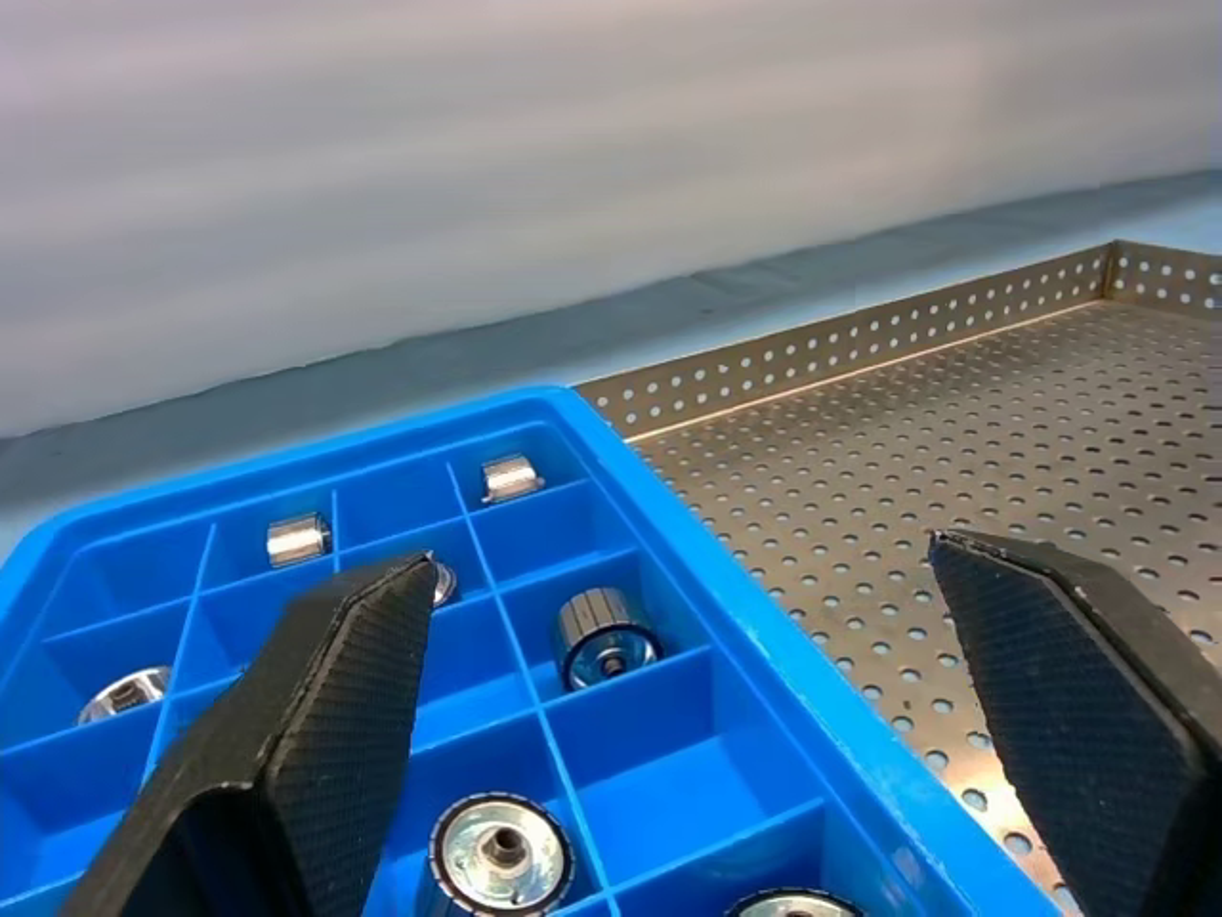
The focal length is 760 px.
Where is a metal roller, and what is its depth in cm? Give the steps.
Location: (604, 639)
Edges: (556, 650), (644, 618)
Size in pixels = √((644 - 556)² + (650 - 618)²) = 94 px
Real size ≈ 3.1 cm
Distance from the camera = focal length × real size / size in pixels = 760 × 3.1 / 94 = 25.1 cm
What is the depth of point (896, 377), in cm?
47.3
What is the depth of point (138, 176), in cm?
55.8
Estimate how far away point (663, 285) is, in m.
0.719
